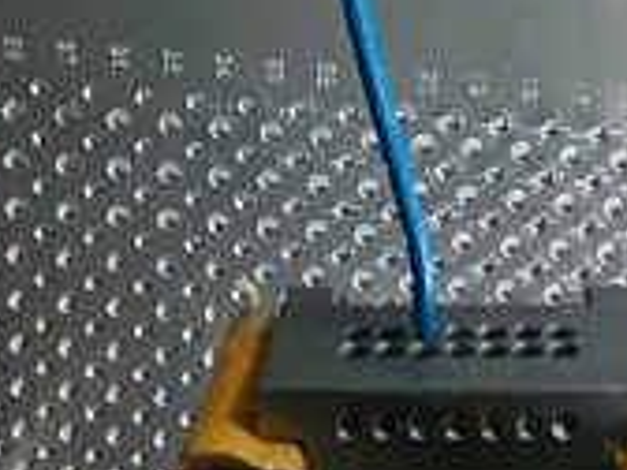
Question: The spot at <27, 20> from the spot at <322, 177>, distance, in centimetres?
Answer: approx. 12.7 centimetres

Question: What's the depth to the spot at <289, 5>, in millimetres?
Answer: approx. 431 millimetres

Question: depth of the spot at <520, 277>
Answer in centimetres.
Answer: approx. 45.8 centimetres

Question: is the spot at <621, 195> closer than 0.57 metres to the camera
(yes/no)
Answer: yes

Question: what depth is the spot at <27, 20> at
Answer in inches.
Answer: approx. 17.4 inches

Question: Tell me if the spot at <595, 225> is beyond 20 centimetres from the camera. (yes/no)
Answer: yes

